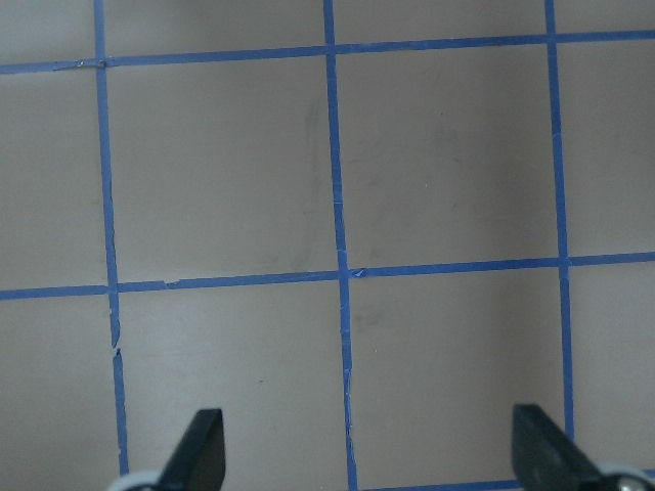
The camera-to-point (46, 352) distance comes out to five hundred one millimetres.
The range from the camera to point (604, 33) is five hundred one millimetres.
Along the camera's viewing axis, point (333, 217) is five hundred two millimetres out.
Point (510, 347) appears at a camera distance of five hundred eight millimetres.
